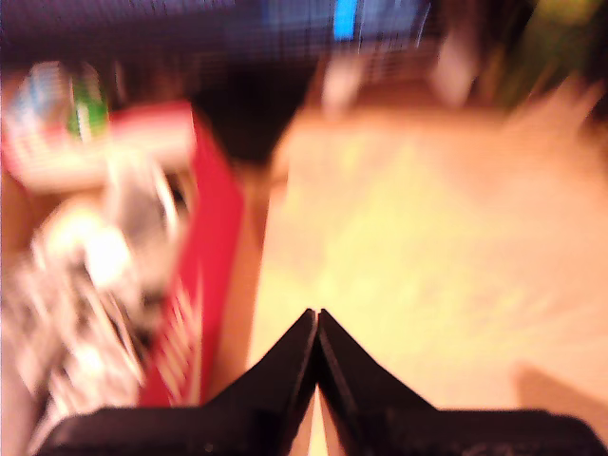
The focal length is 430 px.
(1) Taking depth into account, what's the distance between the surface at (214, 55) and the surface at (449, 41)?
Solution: 9.0 inches.
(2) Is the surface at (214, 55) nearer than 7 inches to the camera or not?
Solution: No.
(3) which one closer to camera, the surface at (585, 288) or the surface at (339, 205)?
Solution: The surface at (585, 288).
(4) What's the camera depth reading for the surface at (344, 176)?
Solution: 16.7 inches.
